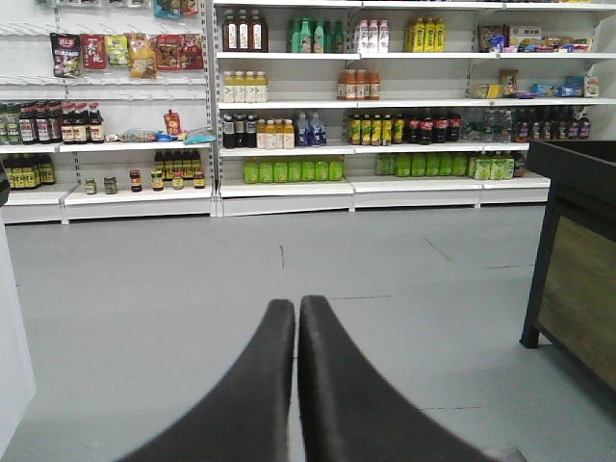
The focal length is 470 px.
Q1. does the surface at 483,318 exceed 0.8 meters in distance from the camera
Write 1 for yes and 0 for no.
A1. 1

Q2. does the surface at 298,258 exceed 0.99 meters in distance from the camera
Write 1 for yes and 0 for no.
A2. 1

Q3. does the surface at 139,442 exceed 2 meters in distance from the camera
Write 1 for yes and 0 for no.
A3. 0

